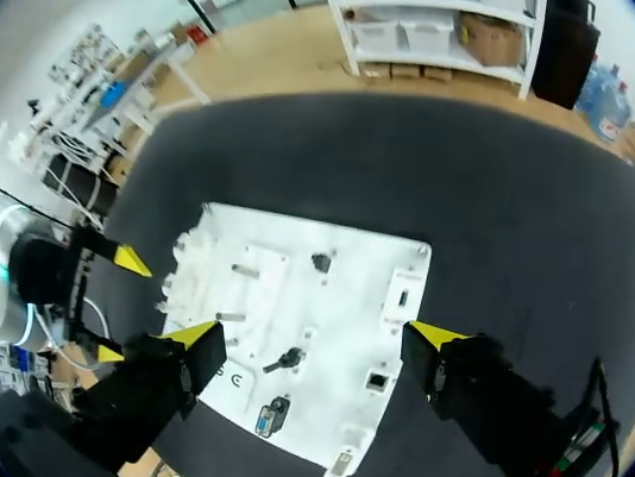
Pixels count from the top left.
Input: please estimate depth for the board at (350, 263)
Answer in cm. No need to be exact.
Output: The camera is 24 cm from the board at (350, 263).
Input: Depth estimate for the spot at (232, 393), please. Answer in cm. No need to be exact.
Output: Depth: 23 cm.
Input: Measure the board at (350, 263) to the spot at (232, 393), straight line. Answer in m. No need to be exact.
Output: About 0.20 m.
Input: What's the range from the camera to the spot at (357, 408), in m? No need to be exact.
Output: 0.19 m.
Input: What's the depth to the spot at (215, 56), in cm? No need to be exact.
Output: Depth: 210 cm.
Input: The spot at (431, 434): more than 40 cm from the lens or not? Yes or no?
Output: No
